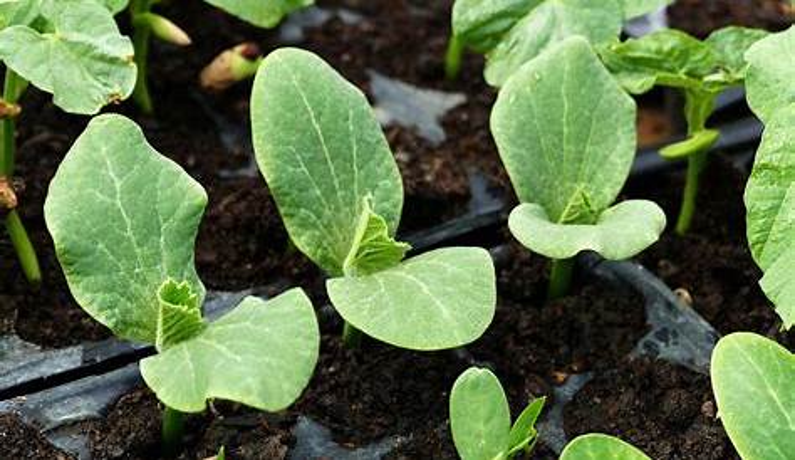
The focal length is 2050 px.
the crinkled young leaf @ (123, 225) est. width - 31 millimeters
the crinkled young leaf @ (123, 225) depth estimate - 427 millimeters
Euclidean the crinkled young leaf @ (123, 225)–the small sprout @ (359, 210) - 56 millimeters
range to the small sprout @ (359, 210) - 454 millimeters
